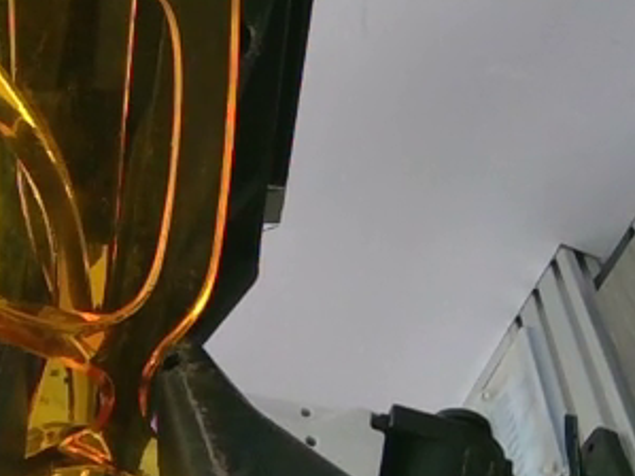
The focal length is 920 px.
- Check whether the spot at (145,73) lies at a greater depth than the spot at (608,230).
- No.
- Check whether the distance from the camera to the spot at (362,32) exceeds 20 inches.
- Yes.
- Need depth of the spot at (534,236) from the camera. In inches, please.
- 31.4 inches.
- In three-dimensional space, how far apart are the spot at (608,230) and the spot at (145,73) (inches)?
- 27.8 inches.
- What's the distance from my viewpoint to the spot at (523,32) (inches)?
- 28.0 inches.
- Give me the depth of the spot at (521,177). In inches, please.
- 30.3 inches.
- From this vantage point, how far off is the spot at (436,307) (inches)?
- 33.0 inches.
